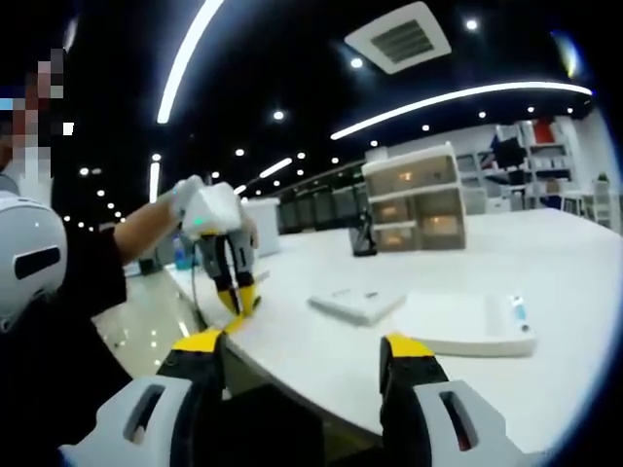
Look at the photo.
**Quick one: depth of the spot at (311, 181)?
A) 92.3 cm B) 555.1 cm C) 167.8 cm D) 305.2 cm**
B

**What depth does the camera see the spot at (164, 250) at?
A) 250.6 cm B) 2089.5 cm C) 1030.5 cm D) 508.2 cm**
D

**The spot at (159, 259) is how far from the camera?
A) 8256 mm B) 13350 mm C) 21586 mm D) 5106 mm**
D

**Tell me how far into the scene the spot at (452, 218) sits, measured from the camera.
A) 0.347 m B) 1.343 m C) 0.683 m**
A

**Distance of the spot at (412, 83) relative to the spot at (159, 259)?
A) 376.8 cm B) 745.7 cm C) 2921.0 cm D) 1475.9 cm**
B

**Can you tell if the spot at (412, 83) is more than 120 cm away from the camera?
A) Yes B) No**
A

